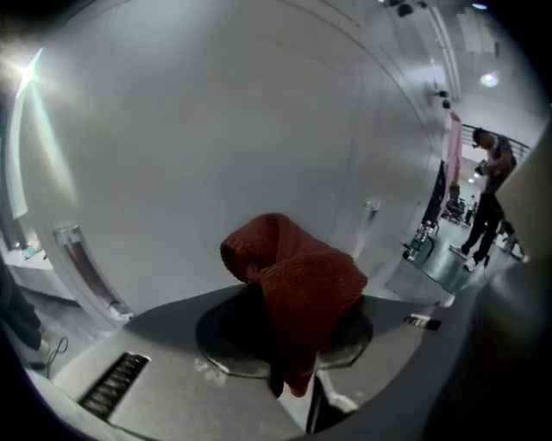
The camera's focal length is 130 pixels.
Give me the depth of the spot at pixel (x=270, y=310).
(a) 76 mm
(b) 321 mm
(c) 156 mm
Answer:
a
